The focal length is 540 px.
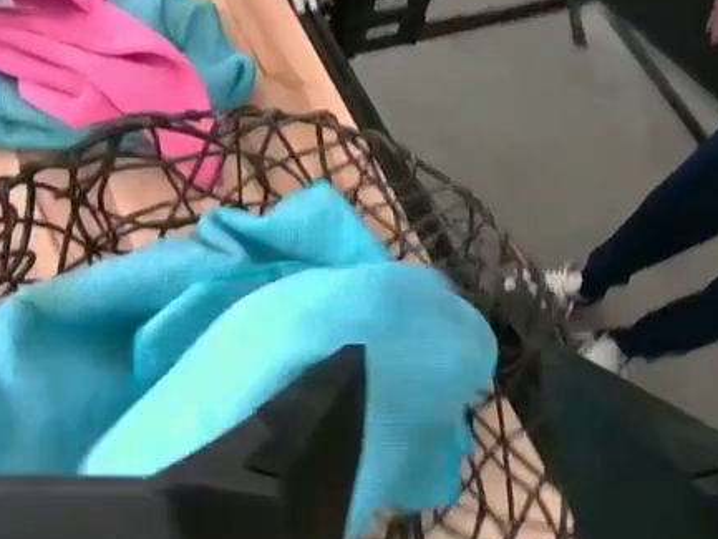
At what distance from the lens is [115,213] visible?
36.5 centimetres

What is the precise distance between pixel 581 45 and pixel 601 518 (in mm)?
1983

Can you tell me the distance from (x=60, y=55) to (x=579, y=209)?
138.3 centimetres

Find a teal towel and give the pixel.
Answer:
(193, 350)

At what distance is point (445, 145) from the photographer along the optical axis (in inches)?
58.17

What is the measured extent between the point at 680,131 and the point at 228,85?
174.5cm

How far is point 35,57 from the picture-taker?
353 mm

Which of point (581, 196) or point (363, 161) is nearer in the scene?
point (363, 161)

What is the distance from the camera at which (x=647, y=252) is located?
0.963 metres

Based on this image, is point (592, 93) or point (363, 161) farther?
point (592, 93)

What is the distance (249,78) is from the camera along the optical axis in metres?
0.406

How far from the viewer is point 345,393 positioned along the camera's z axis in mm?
82

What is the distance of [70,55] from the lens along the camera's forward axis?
356 mm

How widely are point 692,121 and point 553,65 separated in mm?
492

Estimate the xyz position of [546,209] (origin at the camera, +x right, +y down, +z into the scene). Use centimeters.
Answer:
(52.1, -16.6, 145.2)

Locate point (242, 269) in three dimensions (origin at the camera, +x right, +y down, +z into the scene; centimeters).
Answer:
(-5.4, 0.0, 26.1)

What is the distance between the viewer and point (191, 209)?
1.206 feet

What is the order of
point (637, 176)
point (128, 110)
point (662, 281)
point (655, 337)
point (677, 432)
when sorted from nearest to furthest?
point (677, 432), point (128, 110), point (655, 337), point (662, 281), point (637, 176)
